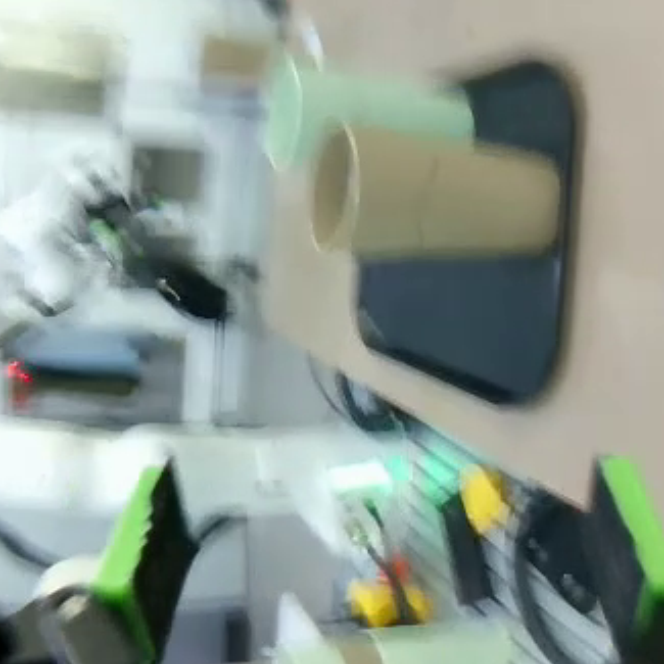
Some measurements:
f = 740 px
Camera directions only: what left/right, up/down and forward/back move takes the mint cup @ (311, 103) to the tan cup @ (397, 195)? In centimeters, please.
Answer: right by 5.9, down by 8.0, back by 10.5
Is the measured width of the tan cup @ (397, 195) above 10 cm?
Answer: no
